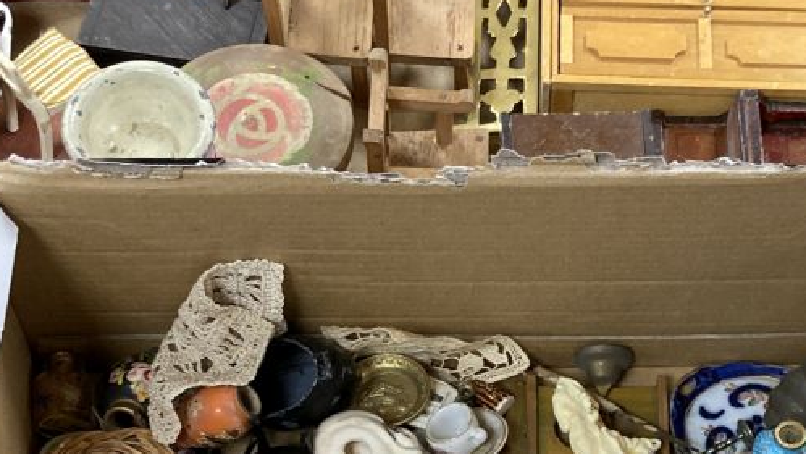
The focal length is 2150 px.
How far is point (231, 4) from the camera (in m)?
0.832
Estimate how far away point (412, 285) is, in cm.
75.6
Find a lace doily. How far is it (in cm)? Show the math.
Location: (443, 353)
Edge pixels: (323, 333), (530, 367)
Apparent size = √((530 - 323)² + (367 - 333)²) = 210 px
Real size ≈ 7.6 cm
Depth = focal length × real size / apparent size = 2150 × 7.6 / 210 = 77.8 cm
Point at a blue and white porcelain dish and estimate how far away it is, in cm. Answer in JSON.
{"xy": [732, 440], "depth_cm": 77.2}
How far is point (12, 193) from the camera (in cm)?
69.9
